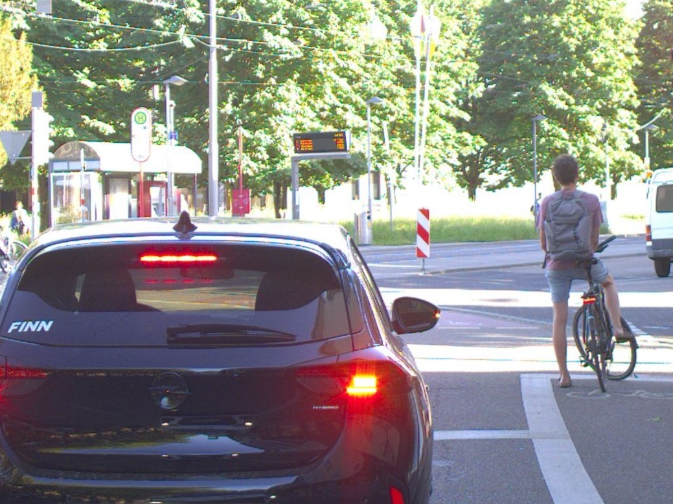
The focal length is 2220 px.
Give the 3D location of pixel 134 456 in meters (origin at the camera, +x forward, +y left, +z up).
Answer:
(6.95, 0.63, -0.64)

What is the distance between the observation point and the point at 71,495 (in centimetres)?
692

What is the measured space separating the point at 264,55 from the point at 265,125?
2.58m

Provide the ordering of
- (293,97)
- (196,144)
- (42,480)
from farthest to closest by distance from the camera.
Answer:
1. (293,97)
2. (196,144)
3. (42,480)

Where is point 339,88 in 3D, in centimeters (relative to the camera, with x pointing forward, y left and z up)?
(7949, -11, 583)

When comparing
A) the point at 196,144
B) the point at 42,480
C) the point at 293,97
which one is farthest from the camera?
the point at 293,97

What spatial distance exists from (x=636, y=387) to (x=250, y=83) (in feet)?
191

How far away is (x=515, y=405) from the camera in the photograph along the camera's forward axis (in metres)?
16.4

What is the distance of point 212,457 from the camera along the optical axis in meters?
6.94

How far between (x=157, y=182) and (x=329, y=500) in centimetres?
5691

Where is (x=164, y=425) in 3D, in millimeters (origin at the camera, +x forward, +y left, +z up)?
(6924, 536, -539)

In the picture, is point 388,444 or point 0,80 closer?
point 388,444

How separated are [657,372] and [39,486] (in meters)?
13.5

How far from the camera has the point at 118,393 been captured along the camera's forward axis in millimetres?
6939

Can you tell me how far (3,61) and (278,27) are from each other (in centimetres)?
1404

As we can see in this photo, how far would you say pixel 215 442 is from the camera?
6.97 m

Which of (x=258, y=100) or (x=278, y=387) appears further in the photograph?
(x=258, y=100)

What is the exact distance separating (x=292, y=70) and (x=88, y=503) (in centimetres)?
6957

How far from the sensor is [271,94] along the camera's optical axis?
78.1 metres

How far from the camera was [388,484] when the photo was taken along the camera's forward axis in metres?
7.03

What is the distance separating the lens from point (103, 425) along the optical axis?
22.8 ft

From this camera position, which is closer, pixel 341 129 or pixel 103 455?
pixel 103 455

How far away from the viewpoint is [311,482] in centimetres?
700
